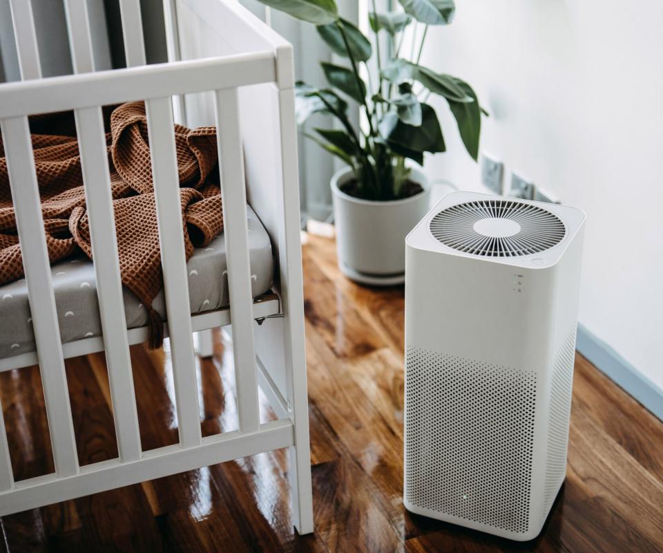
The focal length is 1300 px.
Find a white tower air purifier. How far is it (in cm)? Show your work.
Location: (489, 361)
Edge pixels: (481, 529), (497, 198)
Span in the image = √((497 − 481)² + (529 − 198)²) = 331 px
Actual span ≈ 53.3 cm
Depth = focal length × actual span ÷ span in the image = 1300 × 53.3 ÷ 331 = 209.3 cm
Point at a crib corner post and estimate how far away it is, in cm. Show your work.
Location: (295, 319)
Edge pixels: (284, 91), (302, 533)
Span in the image = √((302 − 284)² + (533 − 91)²) = 442 px
Actual span ≈ 70.9 cm
Depth = focal length × actual span ÷ span in the image = 1300 × 70.9 ÷ 442 = 208.5 cm
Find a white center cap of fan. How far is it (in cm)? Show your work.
Location: (496, 227)
Edge pixels: (474, 226), (519, 228)
Span in the image = √((519 − 474)² + (228 − 226)²) = 45 px
Actual span ≈ 7.3 cm
Depth = focal length × actual span ÷ span in the image = 1300 × 7.3 ÷ 45 = 210.9 cm
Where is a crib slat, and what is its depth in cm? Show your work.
Location: (108, 279)
Edge pixels: (86, 108), (130, 459)
Span in the image = √((130 − 86)² + (459 − 108)²) = 354 px
Actual span ≈ 52.8 cm
Depth = focal length × actual span ÷ span in the image = 1300 × 52.8 ÷ 354 = 193.9 cm
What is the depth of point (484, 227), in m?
2.08
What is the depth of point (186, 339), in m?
2.04
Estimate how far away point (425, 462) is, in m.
2.21
